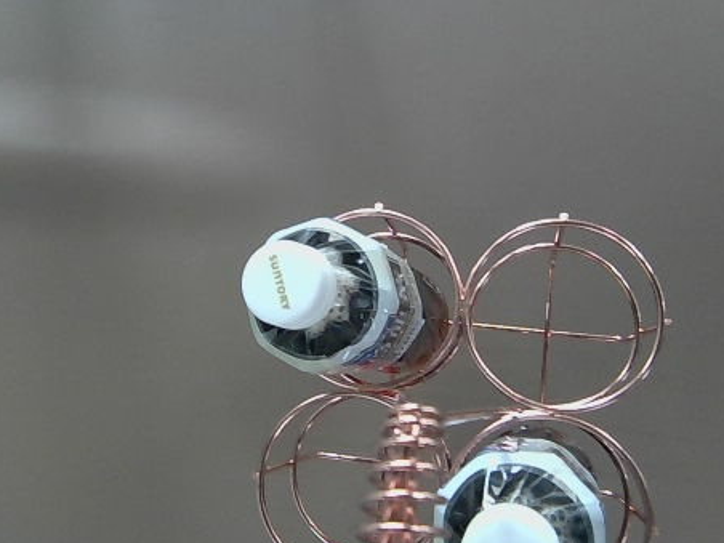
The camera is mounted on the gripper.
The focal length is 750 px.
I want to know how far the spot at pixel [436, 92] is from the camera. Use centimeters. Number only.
55.0

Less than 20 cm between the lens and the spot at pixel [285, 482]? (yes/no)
no

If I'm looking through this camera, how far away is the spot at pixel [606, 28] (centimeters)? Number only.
54.6

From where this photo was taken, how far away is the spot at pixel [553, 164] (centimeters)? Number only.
54.2

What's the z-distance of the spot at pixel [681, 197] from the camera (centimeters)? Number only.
53.5

